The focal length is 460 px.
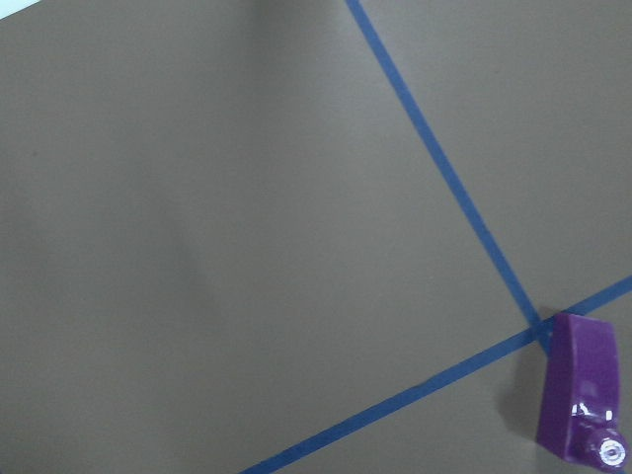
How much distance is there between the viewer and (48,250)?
1.128ft

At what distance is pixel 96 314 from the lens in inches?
13.30

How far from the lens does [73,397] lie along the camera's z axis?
33.1cm

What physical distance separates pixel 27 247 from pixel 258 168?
0.183 m

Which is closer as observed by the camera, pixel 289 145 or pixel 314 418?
pixel 314 418

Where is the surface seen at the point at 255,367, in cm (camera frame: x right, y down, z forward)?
(-4.4, 9.3, 33.2)

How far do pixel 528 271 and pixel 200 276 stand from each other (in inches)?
9.51

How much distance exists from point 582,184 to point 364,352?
0.206m

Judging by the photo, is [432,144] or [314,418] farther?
[432,144]

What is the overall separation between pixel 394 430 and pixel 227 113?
0.870 ft

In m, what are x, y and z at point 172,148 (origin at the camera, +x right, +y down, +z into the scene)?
(-0.110, -0.070, 0.352)

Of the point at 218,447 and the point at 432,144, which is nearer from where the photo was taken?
the point at 218,447

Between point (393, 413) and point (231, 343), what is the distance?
126mm

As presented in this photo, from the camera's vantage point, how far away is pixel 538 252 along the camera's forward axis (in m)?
0.339

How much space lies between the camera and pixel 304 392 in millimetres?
329

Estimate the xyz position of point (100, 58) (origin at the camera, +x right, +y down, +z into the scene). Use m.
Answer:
(-0.170, -0.143, 0.361)

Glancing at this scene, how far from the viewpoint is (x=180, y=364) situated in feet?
1.092

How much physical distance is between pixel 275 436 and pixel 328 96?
256 millimetres

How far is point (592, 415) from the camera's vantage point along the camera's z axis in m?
0.288

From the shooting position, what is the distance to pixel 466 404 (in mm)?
327

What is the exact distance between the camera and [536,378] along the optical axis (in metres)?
0.328
